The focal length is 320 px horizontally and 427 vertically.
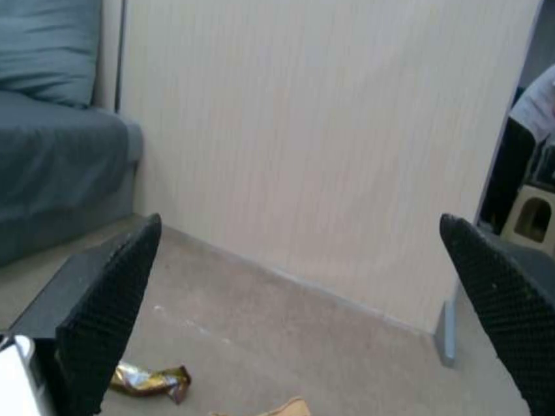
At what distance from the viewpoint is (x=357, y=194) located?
109.7cm

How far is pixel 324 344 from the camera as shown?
91.1cm

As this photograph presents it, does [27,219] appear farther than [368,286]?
No

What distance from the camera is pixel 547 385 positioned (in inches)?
2.98

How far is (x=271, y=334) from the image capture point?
2.905ft

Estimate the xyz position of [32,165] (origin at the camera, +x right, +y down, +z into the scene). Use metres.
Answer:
(-0.616, -0.080, 0.785)

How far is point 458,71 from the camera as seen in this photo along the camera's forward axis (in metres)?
0.961

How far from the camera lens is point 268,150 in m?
1.142

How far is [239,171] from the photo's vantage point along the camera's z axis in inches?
46.50

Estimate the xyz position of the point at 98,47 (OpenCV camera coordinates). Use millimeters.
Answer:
(-675, -453, 1191)

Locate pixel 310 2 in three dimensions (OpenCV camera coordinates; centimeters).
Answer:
(10.3, -49.2, 102.6)

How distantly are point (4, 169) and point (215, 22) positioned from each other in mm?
701

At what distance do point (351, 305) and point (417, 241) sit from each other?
284 millimetres

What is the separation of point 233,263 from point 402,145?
2.168 feet

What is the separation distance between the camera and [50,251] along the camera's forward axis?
0.936 m

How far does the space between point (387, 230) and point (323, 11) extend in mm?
580

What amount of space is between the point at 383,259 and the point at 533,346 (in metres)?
1.082

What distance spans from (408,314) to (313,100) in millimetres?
656

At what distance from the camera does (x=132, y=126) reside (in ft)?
3.877
